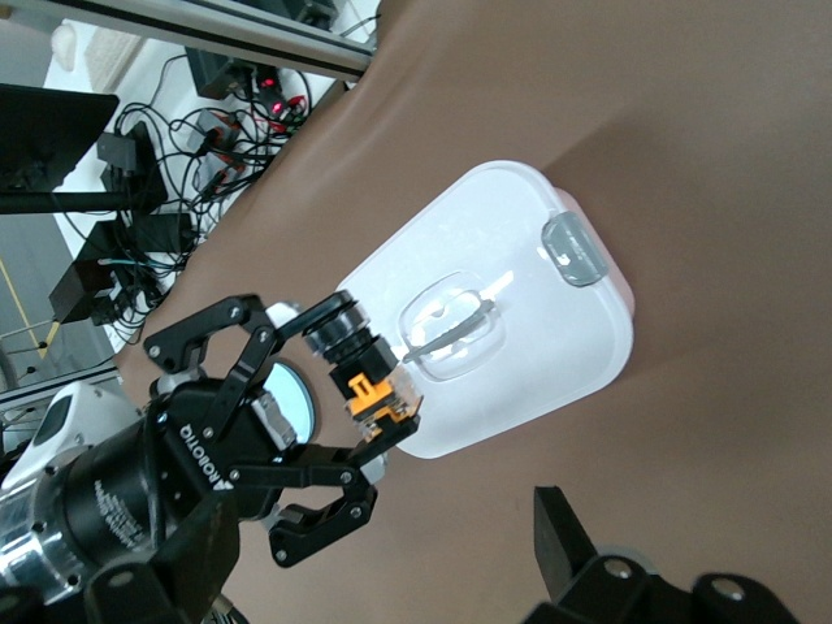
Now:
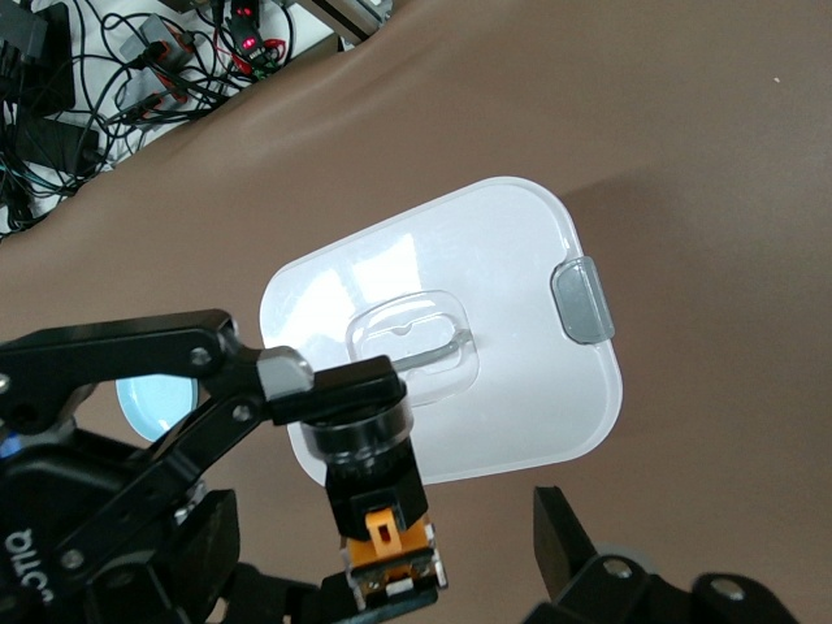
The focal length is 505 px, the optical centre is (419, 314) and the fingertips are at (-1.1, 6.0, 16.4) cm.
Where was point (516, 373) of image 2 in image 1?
[536, 325]
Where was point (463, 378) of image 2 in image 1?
[496, 341]
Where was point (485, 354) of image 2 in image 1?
[508, 315]
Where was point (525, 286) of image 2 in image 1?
[524, 250]
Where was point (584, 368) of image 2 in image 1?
[589, 307]
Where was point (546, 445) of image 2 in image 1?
[575, 381]
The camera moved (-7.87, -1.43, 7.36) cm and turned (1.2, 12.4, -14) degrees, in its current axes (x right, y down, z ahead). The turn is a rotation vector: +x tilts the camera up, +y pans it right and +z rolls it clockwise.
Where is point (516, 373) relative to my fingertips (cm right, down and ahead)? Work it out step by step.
Match in image 1: (536, 325)
Lens distortion: small
Without the rotation = (536, 325) rotated by (-1.2, -12.4, 14) degrees = (419, 349)
Shift in x = 419 - 516 = -97 px
Pixels from centre = 419 - 419 = 0 px
Depth = (focal length · move right - pixels from centre · move ahead) / shift = (505 · (-7.87) - 0 · 7.36) / (-97) = (-3974.35 - 0) / (-97) = -3974.35 / (-97) = 41.0 cm
Right of the camera = (x - centre x) · depth / focal length = (516 - 419) · 41.0 / 505 = 7.9 cm
Down from the camera = (y - centre y) · depth / focal length = (373 - 314) · 41.0 / 505 = 4.8 cm
Offset = (right, down, depth) - fingertips = (7.9, 4.8, 41.0) - (-1.1, 6.0, 16.4) = (9.0, -1.2, 24.6) cm
Would the fingertips close on that exact spot? no
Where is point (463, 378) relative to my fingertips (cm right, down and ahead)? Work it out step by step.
Match in image 1: (496, 341)
Lens distortion: small
Without the rotation = (496, 341) rotated by (-1.2, -12.4, 14) degrees = (377, 356)
Shift in x = 377 - 463 = -86 px
Pixels from centre = 377 - 419 = -42 px
Depth = (focal length · move right - pixels from centre · move ahead) / shift = (505 · (-7.87) - (-42) · 7.36) / (-86) = (-3974.35 - (-309.12)) / (-86) = -3665.23 / (-86) = 42.6 cm
Right of the camera = (x - centre x) · depth / focal length = (463 - 419) · 42.6 / 505 = 3.7 cm
Down from the camera = (y - centre y) · depth / focal length = (378 - 314) · 42.6 / 505 = 5.4 cm
Offset = (right, down, depth) - fingertips = (3.7, 5.4, 42.6) - (-1.1, 6.0, 16.4) = (4.8, -0.6, 26.2) cm
Would the fingertips close on that exact spot? no
